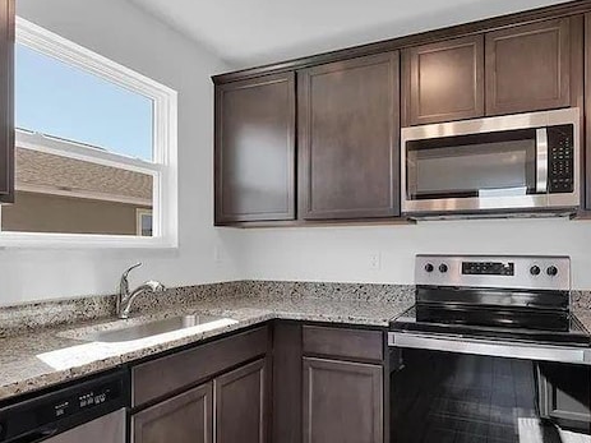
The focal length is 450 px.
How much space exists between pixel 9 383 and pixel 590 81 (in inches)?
97.5

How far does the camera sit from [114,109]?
8.11 ft

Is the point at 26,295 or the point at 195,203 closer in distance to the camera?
the point at 26,295

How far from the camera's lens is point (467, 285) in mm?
2387

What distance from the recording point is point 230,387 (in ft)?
6.78

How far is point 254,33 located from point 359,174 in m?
1.03

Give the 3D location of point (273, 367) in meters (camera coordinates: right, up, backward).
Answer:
(-0.11, -0.78, -2.38)

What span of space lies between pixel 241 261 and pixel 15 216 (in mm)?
1535

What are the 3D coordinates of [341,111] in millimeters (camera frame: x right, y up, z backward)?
(269, 628, -2573)

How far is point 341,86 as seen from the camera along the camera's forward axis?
8.47ft

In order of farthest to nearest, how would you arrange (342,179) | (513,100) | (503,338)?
(342,179)
(513,100)
(503,338)

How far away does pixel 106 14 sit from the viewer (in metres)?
2.28

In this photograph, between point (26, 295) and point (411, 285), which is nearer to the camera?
point (26, 295)

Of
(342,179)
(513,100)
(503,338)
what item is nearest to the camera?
(503,338)

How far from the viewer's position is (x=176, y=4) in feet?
7.81

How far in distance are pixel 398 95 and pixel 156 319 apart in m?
1.73

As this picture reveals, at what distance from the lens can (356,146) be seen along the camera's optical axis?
2.52 m

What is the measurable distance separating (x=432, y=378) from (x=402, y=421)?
0.89ft

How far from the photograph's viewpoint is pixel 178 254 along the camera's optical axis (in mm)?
2695

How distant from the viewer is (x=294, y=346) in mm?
2330

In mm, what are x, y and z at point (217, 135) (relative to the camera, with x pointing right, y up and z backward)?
(-507, 561, -3012)

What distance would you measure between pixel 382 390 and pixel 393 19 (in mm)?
1969

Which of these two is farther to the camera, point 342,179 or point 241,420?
point 342,179
